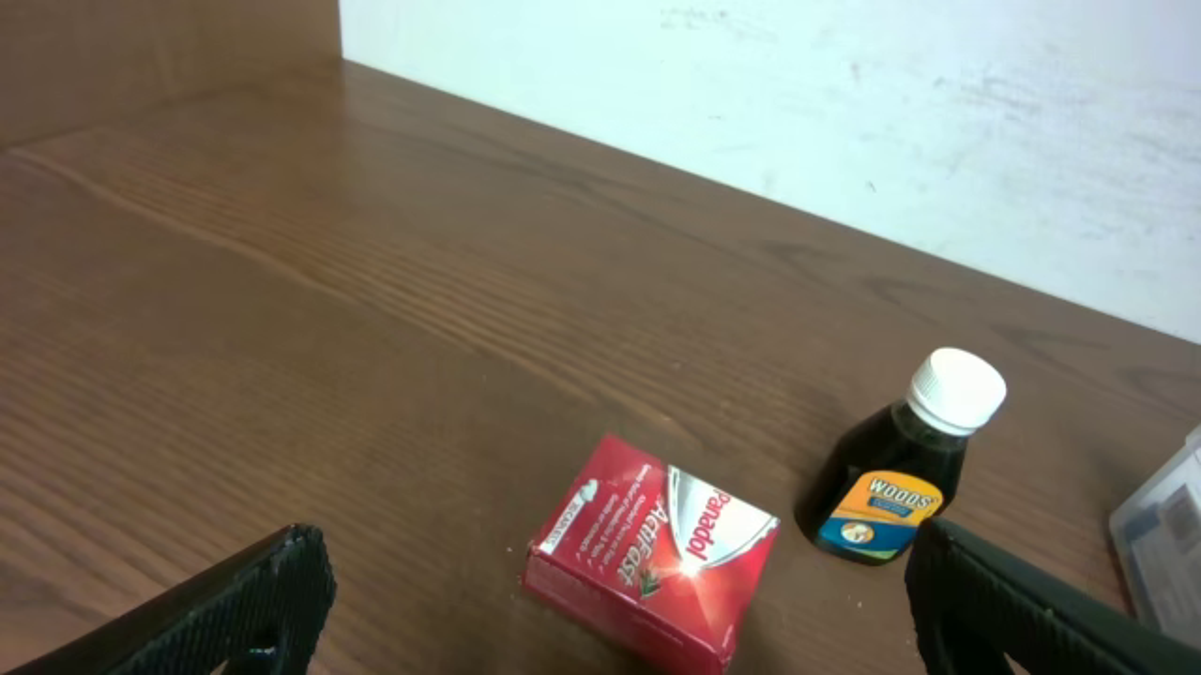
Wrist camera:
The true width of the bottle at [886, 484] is 5 cm.
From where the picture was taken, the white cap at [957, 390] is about 23 cm away.
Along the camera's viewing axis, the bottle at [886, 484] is 26 cm out.
